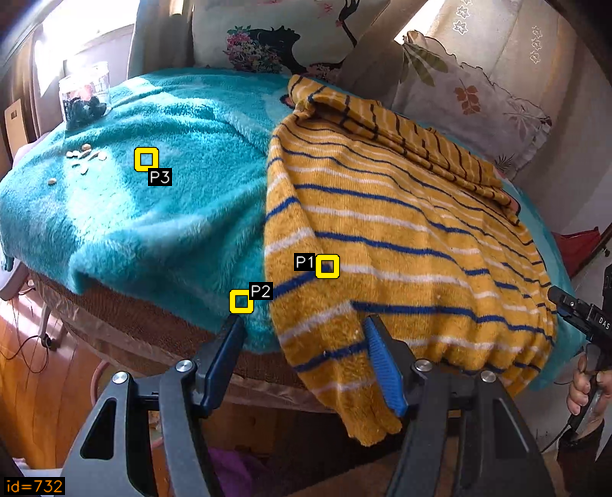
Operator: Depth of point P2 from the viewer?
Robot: 11.7 centimeters
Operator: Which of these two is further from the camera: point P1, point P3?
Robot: Point P3
